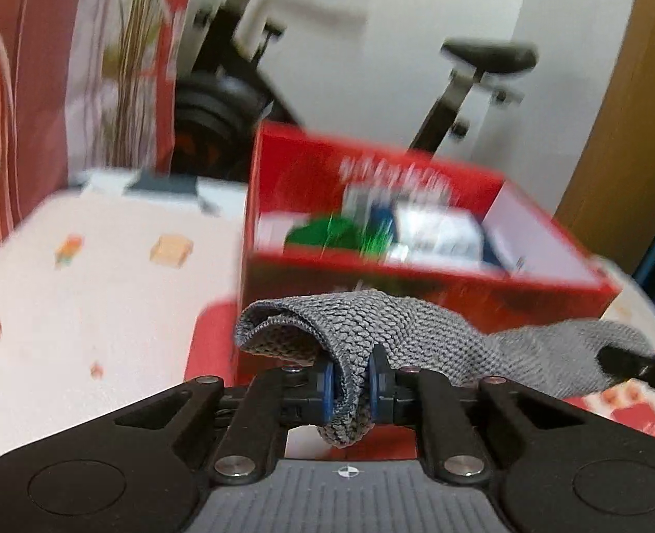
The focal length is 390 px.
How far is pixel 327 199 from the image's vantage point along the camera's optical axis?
421mm

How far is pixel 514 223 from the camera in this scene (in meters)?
0.407

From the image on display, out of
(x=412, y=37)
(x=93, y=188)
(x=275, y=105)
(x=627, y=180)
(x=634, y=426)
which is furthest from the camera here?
(x=412, y=37)

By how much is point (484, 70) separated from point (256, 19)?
67.2 centimetres

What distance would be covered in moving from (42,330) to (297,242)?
0.237m

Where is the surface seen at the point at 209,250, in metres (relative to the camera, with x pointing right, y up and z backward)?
(-0.124, 0.016, -0.397)

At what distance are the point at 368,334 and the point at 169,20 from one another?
72.8 centimetres

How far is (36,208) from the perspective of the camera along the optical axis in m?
0.378

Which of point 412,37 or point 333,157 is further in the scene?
point 412,37

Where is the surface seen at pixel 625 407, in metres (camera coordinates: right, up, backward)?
(0.325, -0.160, -0.313)

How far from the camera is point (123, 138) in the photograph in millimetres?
573

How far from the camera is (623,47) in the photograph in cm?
51.9

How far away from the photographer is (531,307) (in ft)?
0.819

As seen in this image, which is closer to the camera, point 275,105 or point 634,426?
point 634,426

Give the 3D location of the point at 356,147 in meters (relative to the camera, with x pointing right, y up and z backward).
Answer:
(0.030, 0.125, -0.395)

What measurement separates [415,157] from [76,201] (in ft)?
1.370

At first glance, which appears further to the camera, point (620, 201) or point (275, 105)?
point (275, 105)

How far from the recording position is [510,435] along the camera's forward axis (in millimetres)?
67

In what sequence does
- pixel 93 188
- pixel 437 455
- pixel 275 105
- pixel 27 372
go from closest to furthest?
pixel 437 455, pixel 27 372, pixel 93 188, pixel 275 105

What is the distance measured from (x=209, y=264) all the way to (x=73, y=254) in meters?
0.149

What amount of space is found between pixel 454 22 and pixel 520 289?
1.093m

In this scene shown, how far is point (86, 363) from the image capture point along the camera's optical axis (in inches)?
9.70

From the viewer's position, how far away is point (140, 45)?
0.510 meters
